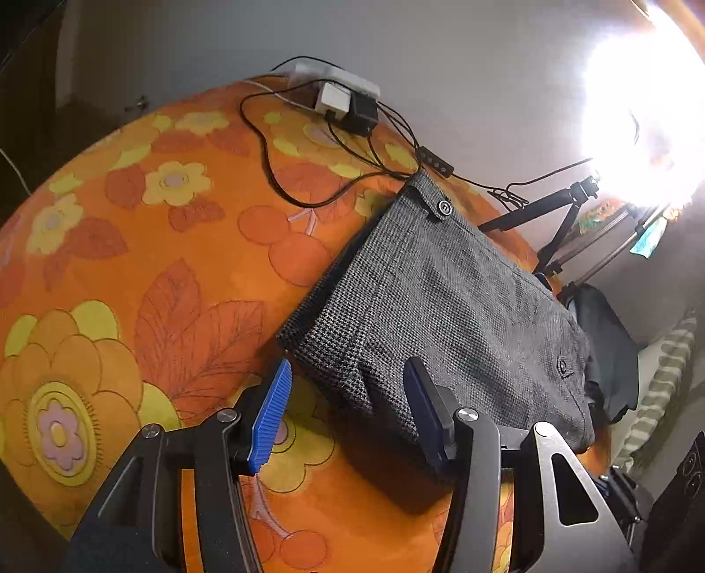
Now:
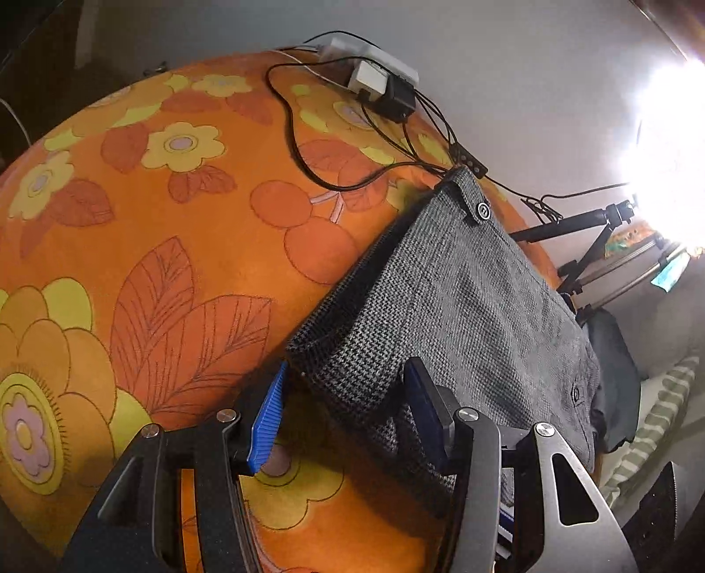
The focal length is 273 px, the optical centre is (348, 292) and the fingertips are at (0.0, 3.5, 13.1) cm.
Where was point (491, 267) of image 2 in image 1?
[458, 257]
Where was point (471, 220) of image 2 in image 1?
[434, 217]
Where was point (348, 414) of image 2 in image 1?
[326, 381]
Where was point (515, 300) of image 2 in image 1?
[485, 285]
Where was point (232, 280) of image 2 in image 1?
[230, 290]
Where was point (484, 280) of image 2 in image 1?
[451, 269]
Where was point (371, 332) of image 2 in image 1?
[337, 315]
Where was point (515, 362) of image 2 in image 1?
[487, 338]
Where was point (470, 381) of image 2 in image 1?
[443, 357]
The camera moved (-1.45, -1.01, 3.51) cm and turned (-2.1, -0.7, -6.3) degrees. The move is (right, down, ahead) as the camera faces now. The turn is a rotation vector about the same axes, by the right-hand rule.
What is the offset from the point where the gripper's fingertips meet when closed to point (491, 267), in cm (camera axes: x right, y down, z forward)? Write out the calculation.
In image 1: (458, 257)
Lens distortion: too large to triangulate
Depth ≈ 22.7 cm
Right of the camera ≈ 13.3 cm
Down from the camera ≈ -2.3 cm
From the fingertips = (right, down, depth) - fingertips = (13.3, -2.3, 22.7) - (0.0, 3.5, 13.1) = (13.3, -5.8, 9.6) cm
Between the fingers? no
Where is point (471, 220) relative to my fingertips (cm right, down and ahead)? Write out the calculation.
In image 1: (434, 217)
Lens distortion: too large to triangulate
Depth ≈ 23.2 cm
Right of the camera ≈ 11.6 cm
Down from the camera ≈ -6.8 cm
From the fingertips = (right, down, depth) - fingertips = (11.6, -6.8, 23.2) - (0.0, 3.5, 13.1) = (11.6, -10.3, 10.1) cm
Between the fingers? no
